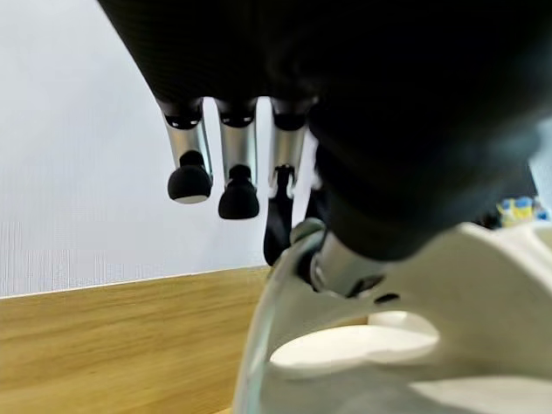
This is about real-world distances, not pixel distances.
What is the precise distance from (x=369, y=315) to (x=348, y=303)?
3.0 cm

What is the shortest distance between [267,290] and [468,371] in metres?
0.113

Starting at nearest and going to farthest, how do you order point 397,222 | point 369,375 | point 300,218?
point 397,222, point 369,375, point 300,218

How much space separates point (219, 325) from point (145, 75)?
11.4cm

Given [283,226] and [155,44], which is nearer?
[155,44]

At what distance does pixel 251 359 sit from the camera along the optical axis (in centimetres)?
10.1

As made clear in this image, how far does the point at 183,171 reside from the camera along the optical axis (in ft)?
0.386

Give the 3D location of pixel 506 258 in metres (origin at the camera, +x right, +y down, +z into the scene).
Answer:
(0.089, 0.020, 0.103)

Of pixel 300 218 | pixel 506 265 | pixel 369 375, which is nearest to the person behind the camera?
pixel 506 265

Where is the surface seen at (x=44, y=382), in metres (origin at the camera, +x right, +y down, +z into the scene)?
(-0.090, 0.068, 0.103)

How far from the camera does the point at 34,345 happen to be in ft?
0.345

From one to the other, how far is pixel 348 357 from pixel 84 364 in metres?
0.119

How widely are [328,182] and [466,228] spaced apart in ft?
0.240

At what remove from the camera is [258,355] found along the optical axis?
0.327 ft

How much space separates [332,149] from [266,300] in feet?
0.193

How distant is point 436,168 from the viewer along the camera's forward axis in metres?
0.049

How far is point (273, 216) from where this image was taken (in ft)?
0.492

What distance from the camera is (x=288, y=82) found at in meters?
0.070

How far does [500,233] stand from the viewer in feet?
0.364

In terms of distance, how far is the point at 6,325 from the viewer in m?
0.103

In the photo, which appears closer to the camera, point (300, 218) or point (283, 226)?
point (283, 226)

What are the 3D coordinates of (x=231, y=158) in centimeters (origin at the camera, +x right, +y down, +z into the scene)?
(-2.2, -2.4, 14.0)

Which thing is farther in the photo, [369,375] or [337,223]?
[369,375]
